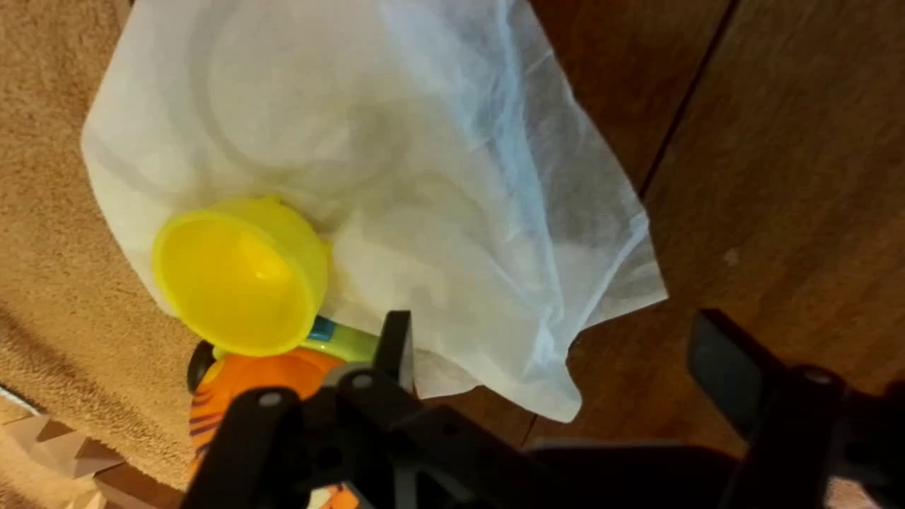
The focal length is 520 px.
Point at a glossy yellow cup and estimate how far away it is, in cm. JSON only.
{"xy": [240, 279], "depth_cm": 19.6}
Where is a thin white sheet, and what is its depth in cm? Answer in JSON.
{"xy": [410, 184], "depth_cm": 17.9}
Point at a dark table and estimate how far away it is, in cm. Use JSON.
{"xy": [800, 212], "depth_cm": 18.2}
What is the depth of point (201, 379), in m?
0.21
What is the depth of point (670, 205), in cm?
18.6
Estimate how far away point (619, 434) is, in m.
0.27
